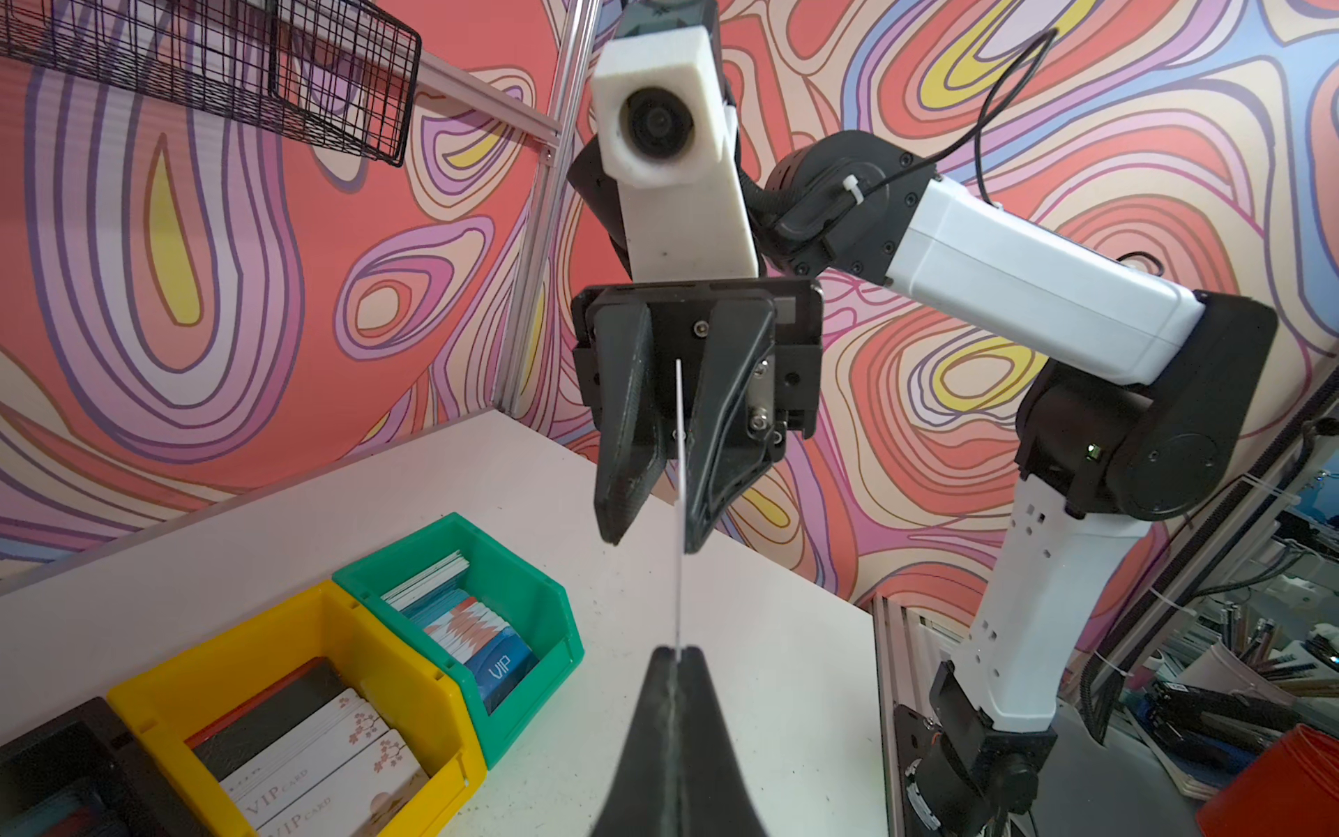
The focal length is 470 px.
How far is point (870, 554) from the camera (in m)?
0.732
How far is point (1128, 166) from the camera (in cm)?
52.8
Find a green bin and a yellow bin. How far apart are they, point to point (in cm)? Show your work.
Green bin: pixel (504, 582), depth: about 45.6 cm
Yellow bin: pixel (211, 678), depth: about 30.8 cm
Gap in the image plane: about 14.0 cm
Depth gap = 45.6 - 30.8 = 14.8 cm
Straight-line distance = sqrt(gap in the image plane^2 + depth gap^2) = sqrt(14.0^2 + 14.8^2) = 20.4 cm
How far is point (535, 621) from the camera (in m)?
0.449
